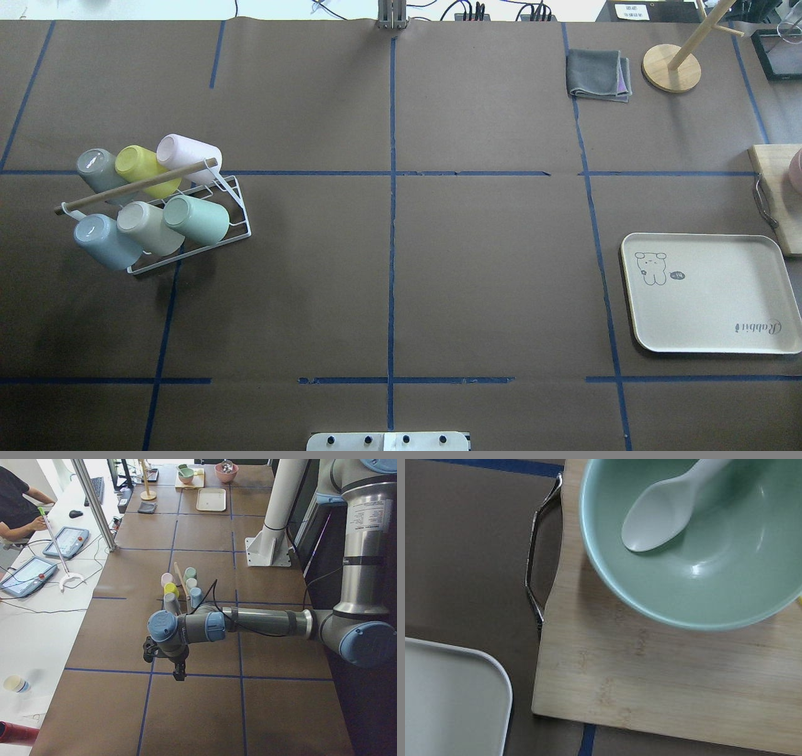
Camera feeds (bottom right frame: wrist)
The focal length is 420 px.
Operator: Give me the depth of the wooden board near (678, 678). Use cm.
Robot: Somewhere near 30.3 centimetres.
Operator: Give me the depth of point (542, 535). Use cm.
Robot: Somewhere near 31.4 centimetres.
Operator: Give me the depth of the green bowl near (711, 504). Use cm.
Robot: Somewhere near 27.6 centimetres.
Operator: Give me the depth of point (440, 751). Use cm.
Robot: Somewhere near 32.2 centimetres.
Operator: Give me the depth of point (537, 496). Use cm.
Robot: Somewhere near 31.3 centimetres.
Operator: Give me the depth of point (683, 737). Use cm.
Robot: Somewhere near 30.5 centimetres.
